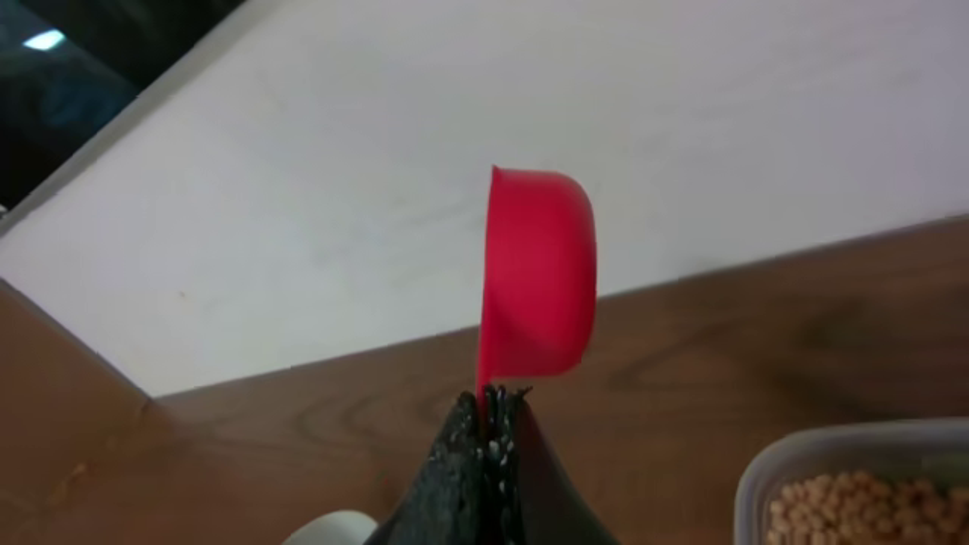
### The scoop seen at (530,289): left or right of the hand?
Right.

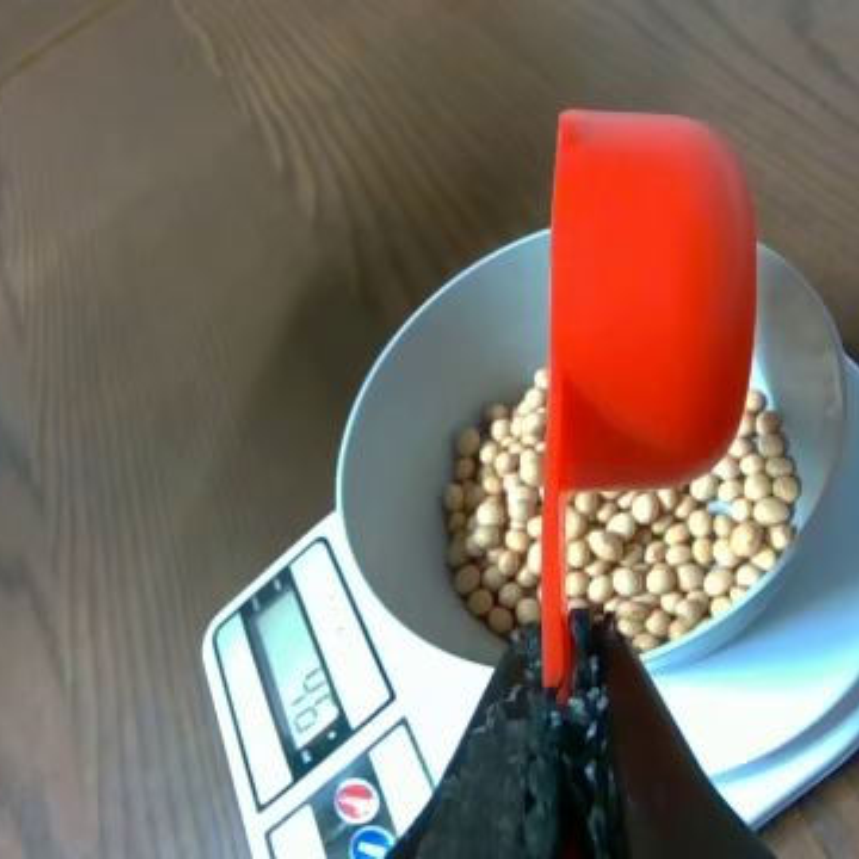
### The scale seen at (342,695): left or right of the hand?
Left.

